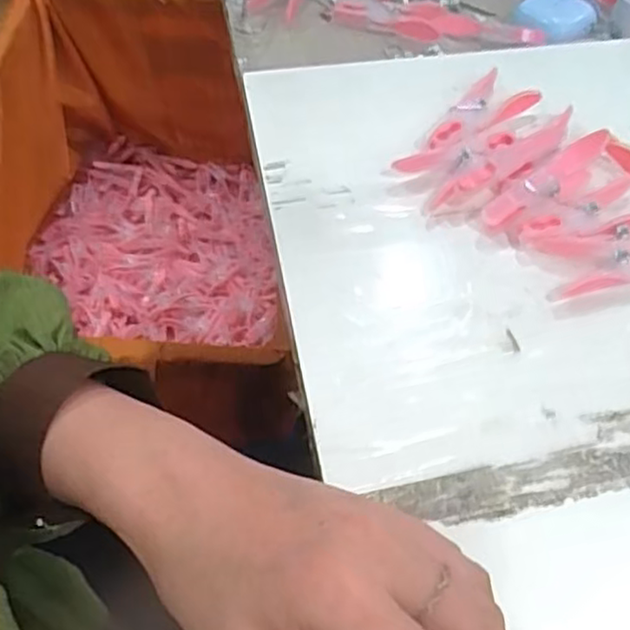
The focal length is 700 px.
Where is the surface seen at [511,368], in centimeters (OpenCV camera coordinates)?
(9.3, 2.5, 32.2)

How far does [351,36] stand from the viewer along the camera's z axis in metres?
0.49

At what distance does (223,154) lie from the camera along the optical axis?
1316mm

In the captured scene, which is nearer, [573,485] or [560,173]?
[573,485]

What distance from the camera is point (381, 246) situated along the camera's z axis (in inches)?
14.25

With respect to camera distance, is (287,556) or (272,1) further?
(272,1)

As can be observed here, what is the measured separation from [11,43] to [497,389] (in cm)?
100.6

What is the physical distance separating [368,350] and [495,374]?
0.06 m

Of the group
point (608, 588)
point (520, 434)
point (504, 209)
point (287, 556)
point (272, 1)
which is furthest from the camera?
point (272, 1)

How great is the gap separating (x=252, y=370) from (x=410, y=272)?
16.56 inches

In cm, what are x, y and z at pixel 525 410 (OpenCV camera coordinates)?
(9.6, 4.4, 31.1)

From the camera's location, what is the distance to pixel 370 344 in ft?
1.08

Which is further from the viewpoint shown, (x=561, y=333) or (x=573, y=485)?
(x=561, y=333)

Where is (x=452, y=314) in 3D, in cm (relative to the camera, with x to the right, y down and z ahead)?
(6.8, 0.0, 33.8)

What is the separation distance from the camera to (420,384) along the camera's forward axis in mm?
318

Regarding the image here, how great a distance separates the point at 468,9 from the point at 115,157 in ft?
3.16

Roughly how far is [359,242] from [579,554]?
7.16 inches

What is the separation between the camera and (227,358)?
0.75m

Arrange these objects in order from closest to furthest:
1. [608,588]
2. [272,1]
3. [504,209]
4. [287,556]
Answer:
[287,556]
[608,588]
[504,209]
[272,1]

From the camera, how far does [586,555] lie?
276 mm

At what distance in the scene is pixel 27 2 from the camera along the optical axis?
1.07 m

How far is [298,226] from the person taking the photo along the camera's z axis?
36.9 cm

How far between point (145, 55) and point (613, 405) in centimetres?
108.1
